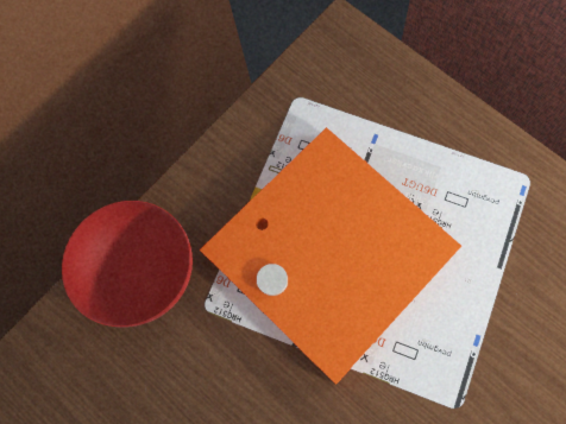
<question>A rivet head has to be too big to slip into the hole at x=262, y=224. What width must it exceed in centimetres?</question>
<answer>1.5 centimeters.</answer>
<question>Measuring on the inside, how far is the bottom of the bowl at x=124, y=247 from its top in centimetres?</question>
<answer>6.0 centimeters.</answer>
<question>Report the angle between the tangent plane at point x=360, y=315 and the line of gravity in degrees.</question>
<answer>90 degrees.</answer>
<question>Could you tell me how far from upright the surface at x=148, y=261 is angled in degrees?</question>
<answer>90 degrees.</answer>
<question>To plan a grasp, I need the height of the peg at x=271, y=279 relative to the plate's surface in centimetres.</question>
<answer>1.0 centimeters.</answer>
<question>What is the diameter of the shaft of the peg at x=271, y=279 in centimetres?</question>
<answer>3.5 centimeters.</answer>
